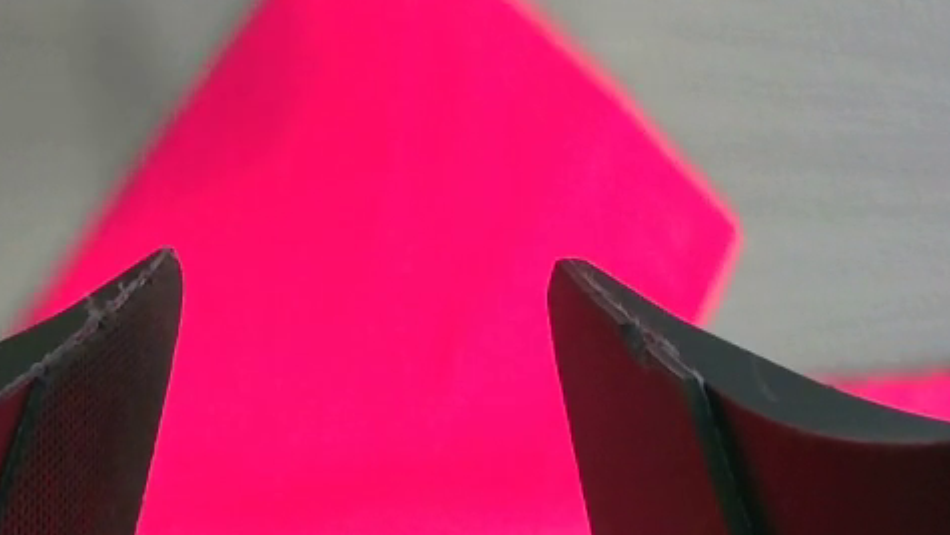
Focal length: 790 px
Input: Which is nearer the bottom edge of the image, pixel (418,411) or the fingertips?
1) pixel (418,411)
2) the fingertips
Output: 1) pixel (418,411)
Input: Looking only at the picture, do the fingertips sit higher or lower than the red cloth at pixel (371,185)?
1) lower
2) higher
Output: 1) lower
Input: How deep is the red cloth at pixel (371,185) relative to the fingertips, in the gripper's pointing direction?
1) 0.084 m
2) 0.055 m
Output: 2) 0.055 m
